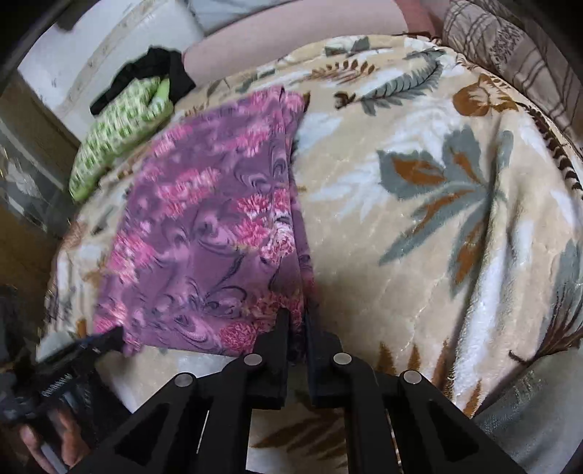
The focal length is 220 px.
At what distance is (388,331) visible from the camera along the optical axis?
0.112 metres

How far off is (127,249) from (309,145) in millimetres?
204

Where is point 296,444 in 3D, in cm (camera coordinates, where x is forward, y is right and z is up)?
(10.4, 0.2, -11.6)

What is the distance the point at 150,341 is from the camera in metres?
0.138

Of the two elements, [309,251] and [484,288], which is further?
[309,251]

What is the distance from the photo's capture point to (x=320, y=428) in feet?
0.343

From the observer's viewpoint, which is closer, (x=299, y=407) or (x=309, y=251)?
(x=299, y=407)

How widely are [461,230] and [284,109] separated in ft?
0.628

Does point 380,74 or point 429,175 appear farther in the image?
point 380,74

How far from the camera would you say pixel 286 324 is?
0.333 feet

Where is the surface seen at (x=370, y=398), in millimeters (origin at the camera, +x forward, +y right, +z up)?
(55, 23, -42)

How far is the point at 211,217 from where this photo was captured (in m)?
0.155

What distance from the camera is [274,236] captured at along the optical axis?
0.135 meters

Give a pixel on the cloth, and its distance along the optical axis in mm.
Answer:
(204,226), 154 mm

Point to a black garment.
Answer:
(153, 69)

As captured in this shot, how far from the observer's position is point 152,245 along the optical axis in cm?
16.3

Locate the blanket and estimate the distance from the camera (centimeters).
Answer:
[418,218], 13.0 centimeters

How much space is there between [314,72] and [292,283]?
1.375 ft

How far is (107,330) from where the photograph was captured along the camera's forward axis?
0.153 metres

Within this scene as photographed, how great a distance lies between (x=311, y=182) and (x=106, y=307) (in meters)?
0.231
